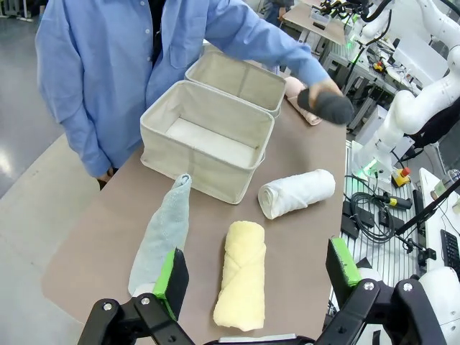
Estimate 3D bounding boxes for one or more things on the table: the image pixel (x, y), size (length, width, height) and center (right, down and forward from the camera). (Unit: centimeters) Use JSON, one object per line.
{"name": "light blue rolled towel", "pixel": [167, 230], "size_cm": [16.6, 6.3, 20.4], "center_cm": [-12.5, 12.6, 42.4]}
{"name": "yellow rolled towel", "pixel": [240, 304], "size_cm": [21.6, 8.6, 7.4], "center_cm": [2.1, 20.9, 49.0]}
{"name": "white rolled towel", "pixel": [277, 198], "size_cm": [20.7, 8.1, 7.9], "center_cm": [17.6, 6.0, 65.7]}

